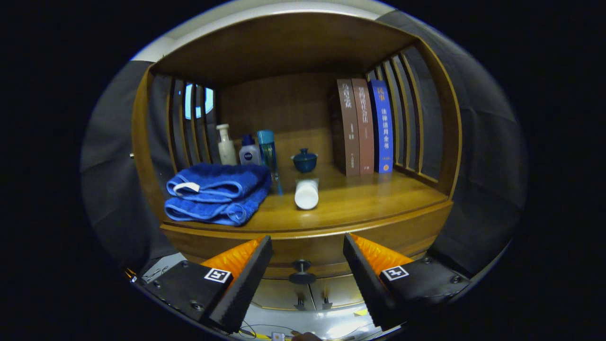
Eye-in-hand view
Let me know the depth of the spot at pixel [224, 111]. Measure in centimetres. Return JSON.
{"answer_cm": 45.0}
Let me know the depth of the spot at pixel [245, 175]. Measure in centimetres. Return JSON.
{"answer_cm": 24.2}
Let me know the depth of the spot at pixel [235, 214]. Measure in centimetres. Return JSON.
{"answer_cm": 19.2}
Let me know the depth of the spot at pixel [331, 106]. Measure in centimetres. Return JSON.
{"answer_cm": 40.1}
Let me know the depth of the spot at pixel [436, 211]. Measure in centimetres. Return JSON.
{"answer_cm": 17.1}
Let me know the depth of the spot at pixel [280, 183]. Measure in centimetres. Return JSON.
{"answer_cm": 35.4}
